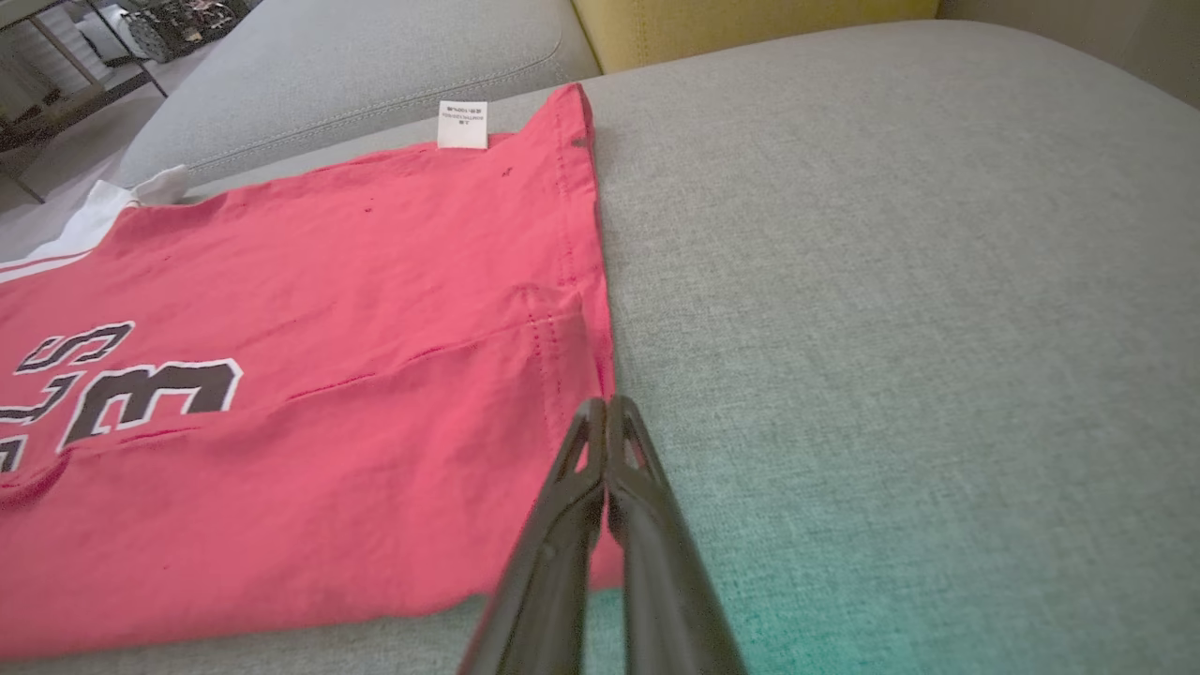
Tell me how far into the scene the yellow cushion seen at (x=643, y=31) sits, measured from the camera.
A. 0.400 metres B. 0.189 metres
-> A. 0.400 metres
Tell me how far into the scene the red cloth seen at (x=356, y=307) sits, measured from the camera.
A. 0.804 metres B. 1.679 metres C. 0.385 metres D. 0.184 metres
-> D. 0.184 metres
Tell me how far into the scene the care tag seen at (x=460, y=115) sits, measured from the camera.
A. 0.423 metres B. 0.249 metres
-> B. 0.249 metres
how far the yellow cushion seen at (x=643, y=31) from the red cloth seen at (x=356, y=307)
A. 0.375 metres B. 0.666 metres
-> A. 0.375 metres
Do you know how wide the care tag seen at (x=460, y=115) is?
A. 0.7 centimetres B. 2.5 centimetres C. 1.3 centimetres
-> B. 2.5 centimetres
